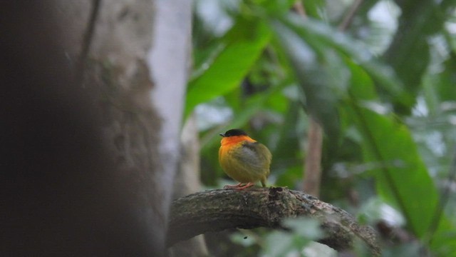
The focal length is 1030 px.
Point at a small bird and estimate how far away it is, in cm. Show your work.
Location: (244, 159)
Edges: (226, 132), (263, 185)
Span in pixels = √((263 − 226)² + (185 − 132)²) = 65 px
Physical span ≈ 8.8 cm
Distance = focal length × physical span / span in pixels = 1030 × 8.8 / 65 = 139.4 cm
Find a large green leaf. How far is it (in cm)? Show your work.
Location: (393, 158)
Edges: (348, 60), (429, 228)
Span in pixels = √((429 − 348)² + (228 − 60)²) = 187 px
Physical span ≈ 41.6 cm
Distance = focal length × physical span / span in pixels = 1030 × 41.6 / 187 = 229.1 cm
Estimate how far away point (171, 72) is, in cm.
159.1
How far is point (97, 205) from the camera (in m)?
0.99
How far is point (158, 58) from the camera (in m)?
1.62
